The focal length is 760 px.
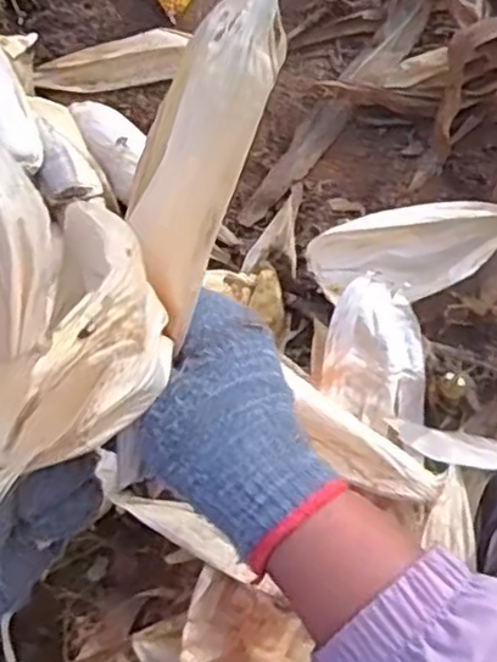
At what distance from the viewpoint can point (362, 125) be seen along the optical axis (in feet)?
3.21

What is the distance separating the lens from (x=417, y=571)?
1.065ft

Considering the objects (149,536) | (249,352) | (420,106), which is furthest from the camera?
(420,106)

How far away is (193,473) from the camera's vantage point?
1.114ft

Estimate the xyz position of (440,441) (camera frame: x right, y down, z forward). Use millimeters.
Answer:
(199, 110, 808)

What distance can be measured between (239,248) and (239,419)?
610mm

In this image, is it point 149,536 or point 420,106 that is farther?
point 420,106

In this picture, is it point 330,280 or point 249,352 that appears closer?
point 249,352

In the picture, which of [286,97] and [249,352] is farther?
[286,97]

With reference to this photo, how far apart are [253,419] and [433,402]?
1.693 ft

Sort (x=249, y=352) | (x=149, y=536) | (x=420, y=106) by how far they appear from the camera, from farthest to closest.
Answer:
1. (x=420, y=106)
2. (x=149, y=536)
3. (x=249, y=352)

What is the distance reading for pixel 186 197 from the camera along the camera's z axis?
306 mm

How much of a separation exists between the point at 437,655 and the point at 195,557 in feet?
1.65

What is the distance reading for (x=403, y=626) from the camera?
1.030ft

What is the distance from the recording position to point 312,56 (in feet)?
3.30

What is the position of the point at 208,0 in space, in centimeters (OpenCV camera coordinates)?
(-5.9, -48.9, 107.3)

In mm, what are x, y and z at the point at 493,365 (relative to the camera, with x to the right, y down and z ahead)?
(272, 35, 847)

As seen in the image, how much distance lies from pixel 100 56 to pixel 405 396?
24.40 inches

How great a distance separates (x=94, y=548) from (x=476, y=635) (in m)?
0.59

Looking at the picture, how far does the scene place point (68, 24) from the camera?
1.03m

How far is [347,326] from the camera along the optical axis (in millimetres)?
793

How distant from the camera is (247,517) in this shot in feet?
1.11

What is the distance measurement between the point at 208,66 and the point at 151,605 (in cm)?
64.6
